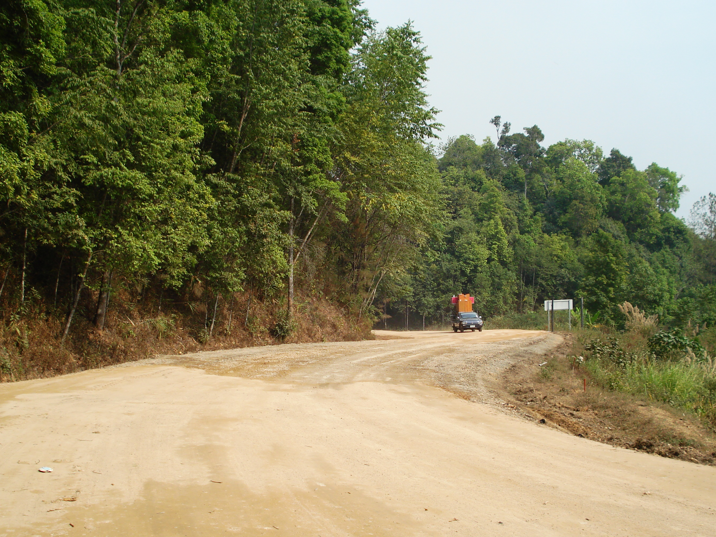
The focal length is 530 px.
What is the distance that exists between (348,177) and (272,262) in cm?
836

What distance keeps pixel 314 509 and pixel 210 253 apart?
45.6 ft

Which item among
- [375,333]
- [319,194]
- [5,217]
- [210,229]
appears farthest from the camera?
[375,333]

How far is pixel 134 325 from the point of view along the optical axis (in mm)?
15830

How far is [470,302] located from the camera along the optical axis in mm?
49119

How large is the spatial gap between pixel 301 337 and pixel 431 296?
4267cm

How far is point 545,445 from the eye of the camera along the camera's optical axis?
7.03 metres

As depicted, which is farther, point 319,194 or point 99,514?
point 319,194

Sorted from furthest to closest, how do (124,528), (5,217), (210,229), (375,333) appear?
1. (375,333)
2. (210,229)
3. (5,217)
4. (124,528)

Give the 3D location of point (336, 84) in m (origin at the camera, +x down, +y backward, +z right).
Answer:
(-8.14, -23.72, -0.95)

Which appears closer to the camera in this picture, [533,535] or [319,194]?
[533,535]

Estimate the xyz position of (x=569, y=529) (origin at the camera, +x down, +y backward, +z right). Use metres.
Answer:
(2.09, -4.19, 1.69)

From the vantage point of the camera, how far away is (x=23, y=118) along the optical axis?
10.7m

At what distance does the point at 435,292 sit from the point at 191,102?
5197 centimetres

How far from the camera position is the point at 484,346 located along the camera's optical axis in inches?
829

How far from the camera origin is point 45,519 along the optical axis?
399 cm

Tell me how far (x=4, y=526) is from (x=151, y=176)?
11.0 metres

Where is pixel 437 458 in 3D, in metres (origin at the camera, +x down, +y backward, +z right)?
(2.21, -6.15, 0.93)

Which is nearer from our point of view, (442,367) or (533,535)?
(533,535)

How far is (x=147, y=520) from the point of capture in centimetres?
405

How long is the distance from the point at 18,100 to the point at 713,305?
3751 cm

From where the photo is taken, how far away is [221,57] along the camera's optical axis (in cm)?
1706

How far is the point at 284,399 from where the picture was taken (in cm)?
924
